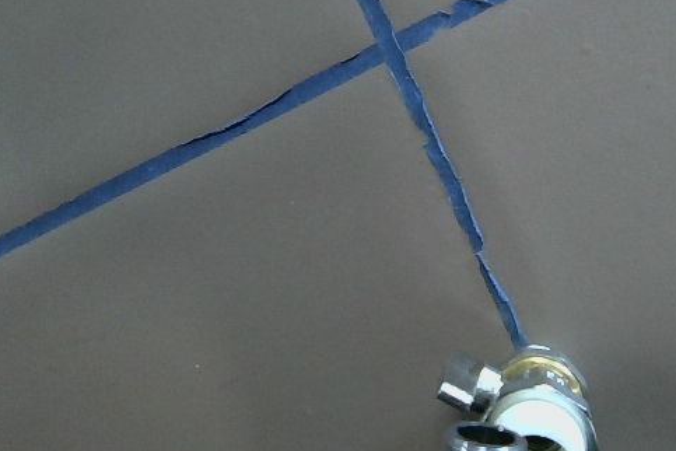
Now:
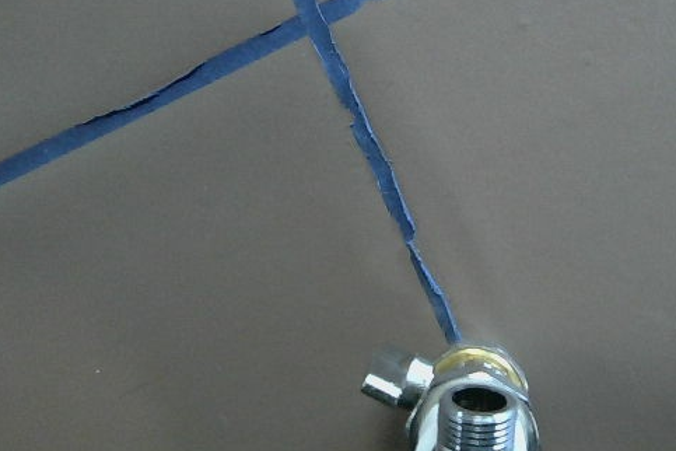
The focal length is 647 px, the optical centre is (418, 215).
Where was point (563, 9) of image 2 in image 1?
[625, 34]
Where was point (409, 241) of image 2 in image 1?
[478, 252]
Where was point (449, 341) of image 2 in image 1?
[516, 345]
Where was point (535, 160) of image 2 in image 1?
[597, 177]
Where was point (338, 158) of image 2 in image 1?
[412, 176]
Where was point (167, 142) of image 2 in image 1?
[258, 161]
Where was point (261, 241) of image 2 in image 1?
[342, 251]
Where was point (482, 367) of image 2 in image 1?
[544, 377]
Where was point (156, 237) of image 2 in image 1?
[248, 246]
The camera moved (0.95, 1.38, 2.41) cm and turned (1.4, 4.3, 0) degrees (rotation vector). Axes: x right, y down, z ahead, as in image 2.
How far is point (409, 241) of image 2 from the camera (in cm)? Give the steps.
In image 1: (478, 252)
Lens distortion: small
Corrected for the turn = (478, 252) rotated by (-1.4, -4.3, 0) degrees = (429, 268)
Parallax in y = 268 - 241 = 27 px
Pixels from centre = 268 - 215 = 53 px
Depth = (focal length * move down - pixels from centre * move ahead) / parallax = (647 * 1.38 - 53 * 2.41) / 27 = (892.86 - 127.73) / 27 = 765.13 / 27 = 28.3 cm
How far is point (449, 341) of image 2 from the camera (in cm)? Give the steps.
In image 1: (516, 345)
Lens distortion: small
Corrected for the turn = (516, 345) rotated by (-1.4, -4.3, 0) degrees = (467, 360)
Parallax in y = 360 - 341 = 19 px
Pixels from centre = 360 - 215 = 145 px
Depth = (focal length * move down - pixels from centre * move ahead) / parallax = (647 * 1.38 - 145 * 2.41) / 19 = (892.86 - 349.45) / 19 = 543.41 / 19 = 28.6 cm
